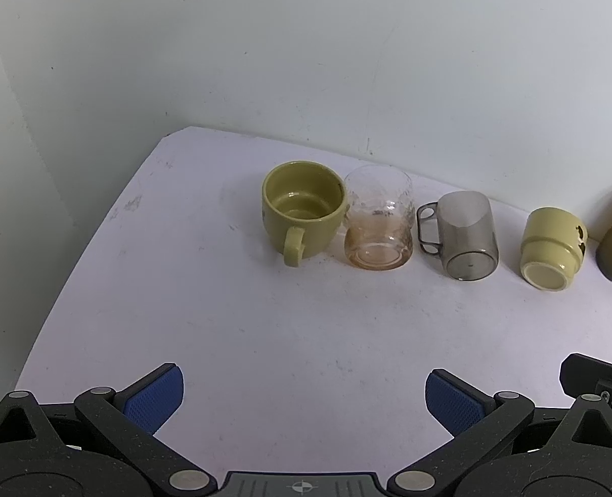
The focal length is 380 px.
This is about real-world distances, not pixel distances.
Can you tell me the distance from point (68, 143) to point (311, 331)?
2.115ft

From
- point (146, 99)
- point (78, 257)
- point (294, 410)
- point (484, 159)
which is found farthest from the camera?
point (78, 257)

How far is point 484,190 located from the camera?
1.649 feet

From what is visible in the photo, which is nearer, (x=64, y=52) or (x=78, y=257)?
(x=64, y=52)

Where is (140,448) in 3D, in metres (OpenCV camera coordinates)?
(-0.034, 0.040, 0.064)

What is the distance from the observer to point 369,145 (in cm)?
50.7

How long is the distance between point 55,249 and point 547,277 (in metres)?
1.04

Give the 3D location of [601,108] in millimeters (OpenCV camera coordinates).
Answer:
(364, -181, 340)

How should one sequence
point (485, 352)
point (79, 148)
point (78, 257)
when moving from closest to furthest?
point (485, 352) → point (79, 148) → point (78, 257)

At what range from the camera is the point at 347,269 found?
415 millimetres

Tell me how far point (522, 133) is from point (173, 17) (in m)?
0.48

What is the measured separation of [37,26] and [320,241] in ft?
1.95

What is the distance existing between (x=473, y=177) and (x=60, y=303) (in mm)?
551

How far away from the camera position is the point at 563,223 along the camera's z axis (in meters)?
0.37

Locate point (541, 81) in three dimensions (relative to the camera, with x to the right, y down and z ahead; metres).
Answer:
(0.275, -0.201, 0.351)

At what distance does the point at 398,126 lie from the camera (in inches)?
18.43

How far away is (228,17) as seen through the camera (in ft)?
1.32

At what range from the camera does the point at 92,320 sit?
35.1 centimetres

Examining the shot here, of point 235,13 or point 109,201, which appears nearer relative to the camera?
point 235,13

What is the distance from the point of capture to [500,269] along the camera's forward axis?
43.4 centimetres

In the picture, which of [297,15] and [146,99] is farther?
[146,99]

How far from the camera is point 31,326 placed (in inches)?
30.72

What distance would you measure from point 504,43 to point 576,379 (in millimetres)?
373
